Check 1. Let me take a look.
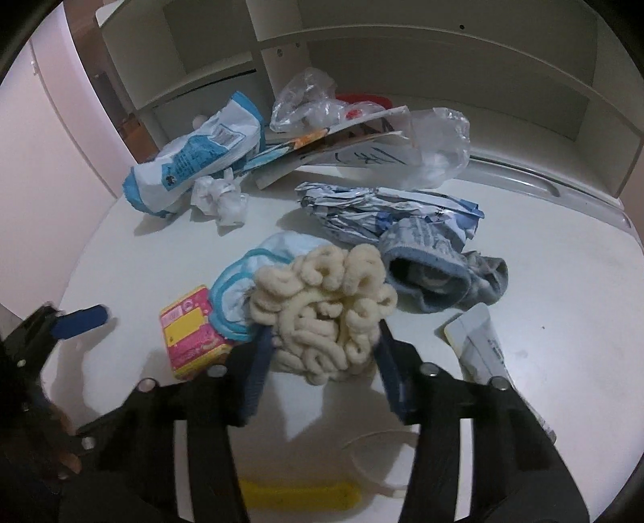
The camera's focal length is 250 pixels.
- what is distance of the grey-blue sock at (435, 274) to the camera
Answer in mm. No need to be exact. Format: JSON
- {"value_mm": 111}
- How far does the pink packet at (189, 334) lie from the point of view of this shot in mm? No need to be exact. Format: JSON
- {"value_mm": 129}
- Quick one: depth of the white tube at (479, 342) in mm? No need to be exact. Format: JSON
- {"value_mm": 111}
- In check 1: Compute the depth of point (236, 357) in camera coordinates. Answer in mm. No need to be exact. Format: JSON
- {"value_mm": 85}
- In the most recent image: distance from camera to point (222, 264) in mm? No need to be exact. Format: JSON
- {"value_mm": 178}
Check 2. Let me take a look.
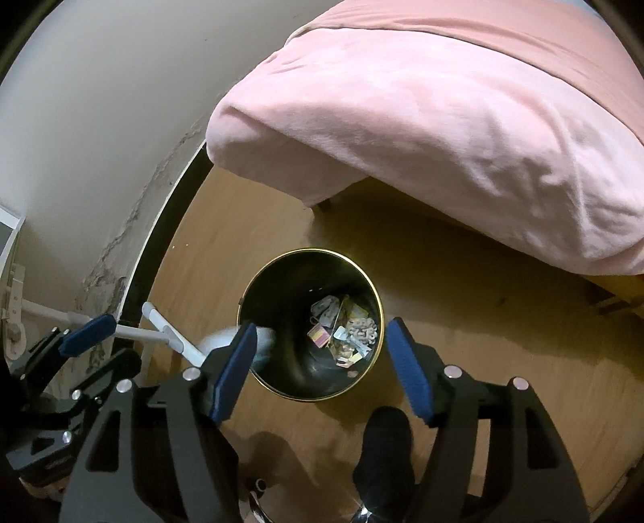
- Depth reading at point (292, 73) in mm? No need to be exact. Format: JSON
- {"value_mm": 277}
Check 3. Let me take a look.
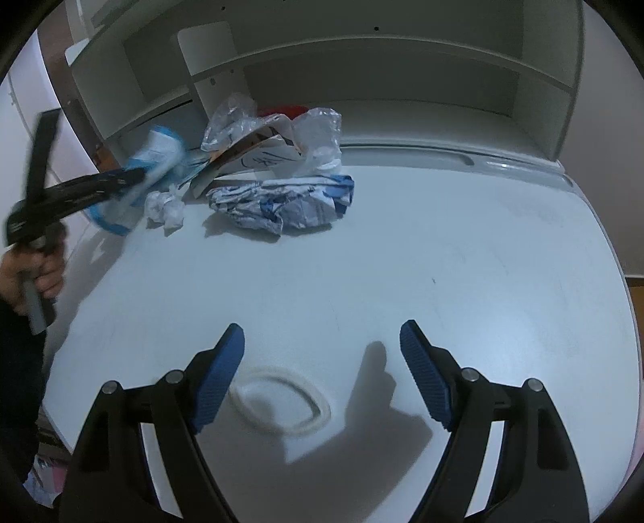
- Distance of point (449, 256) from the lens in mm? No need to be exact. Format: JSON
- {"value_mm": 163}
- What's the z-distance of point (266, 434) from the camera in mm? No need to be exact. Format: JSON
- {"value_mm": 117}
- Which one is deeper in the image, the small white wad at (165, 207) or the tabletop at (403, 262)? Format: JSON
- {"value": "small white wad"}
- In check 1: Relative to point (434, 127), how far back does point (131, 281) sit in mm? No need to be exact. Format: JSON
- {"value_mm": 63}
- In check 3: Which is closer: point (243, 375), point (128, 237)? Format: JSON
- {"value": "point (243, 375)"}
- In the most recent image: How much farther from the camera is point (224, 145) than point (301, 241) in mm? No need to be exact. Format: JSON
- {"value_mm": 59}
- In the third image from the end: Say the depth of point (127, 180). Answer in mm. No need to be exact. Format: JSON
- {"value_mm": 164}
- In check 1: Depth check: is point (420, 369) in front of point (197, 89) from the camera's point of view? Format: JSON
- {"value": true}
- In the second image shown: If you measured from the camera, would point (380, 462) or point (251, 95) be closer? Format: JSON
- {"value": "point (251, 95)"}
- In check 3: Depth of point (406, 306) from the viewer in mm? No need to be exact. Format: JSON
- {"value_mm": 149}
